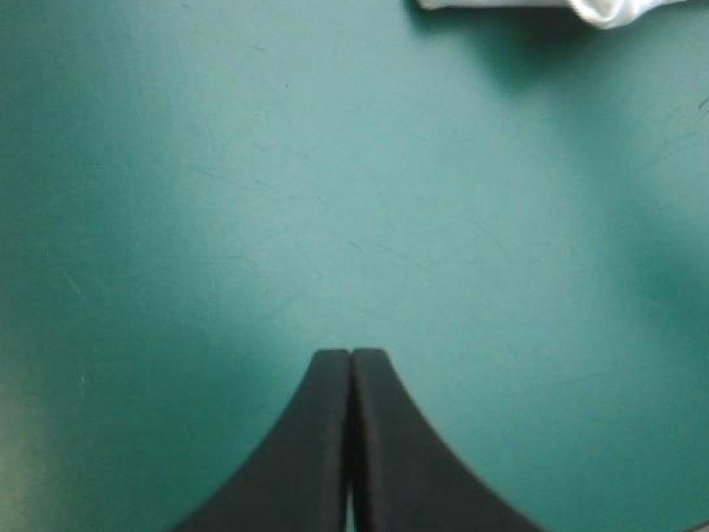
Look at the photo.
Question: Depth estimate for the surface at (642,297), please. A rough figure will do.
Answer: about 0.37 meters

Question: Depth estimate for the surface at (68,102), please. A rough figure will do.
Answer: about 0.33 meters

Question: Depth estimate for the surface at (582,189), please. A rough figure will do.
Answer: about 0.37 meters

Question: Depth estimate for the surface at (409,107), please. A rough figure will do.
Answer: about 0.36 meters

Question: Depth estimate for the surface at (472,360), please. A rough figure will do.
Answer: about 0.35 meters

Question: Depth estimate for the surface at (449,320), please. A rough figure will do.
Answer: about 0.35 meters

